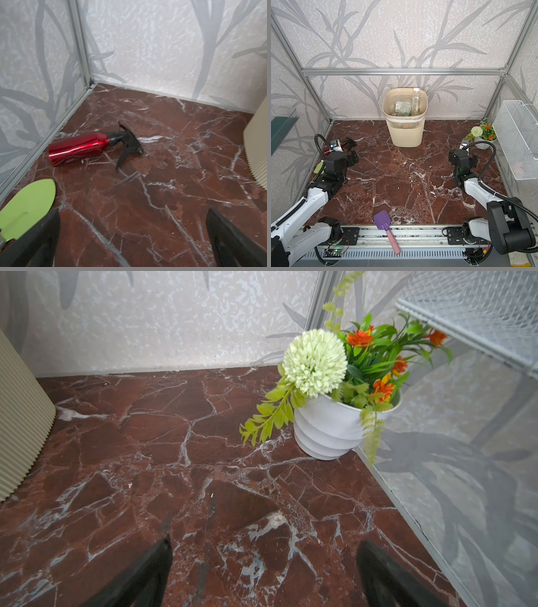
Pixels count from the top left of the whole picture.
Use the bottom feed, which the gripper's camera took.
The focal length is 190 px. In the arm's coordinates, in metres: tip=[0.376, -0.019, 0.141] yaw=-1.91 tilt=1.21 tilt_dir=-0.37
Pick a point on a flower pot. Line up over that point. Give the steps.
Flower pot: pixel (326, 430)
Going straight down, the gripper lands at: (246, 587)
Offset right in the picture ≈ 0.090 m
Offset up in the picture ≈ 0.144 m
Picture right, in the arm's axes = (cos(yaw), sin(yaw)) = (cos(-1.91), sin(-1.91)) = (-0.333, -0.943)
Picture up, in the arm's axes = (-sin(yaw), cos(yaw)) = (0.943, -0.333)
Move = offset right × picture right + offset up × picture up = 0.090 × (-0.333, -0.943) + 0.144 × (0.943, -0.333) = (0.106, -0.133) m
Goal = tip + move = (0.376, -0.019) + (0.106, -0.133) = (0.482, -0.152) m
Length of the move = √(0.106² + (-0.133)²) = 0.170 m
Lined up already (within 0.02 m)? 0.170 ≥ 0.02, so no
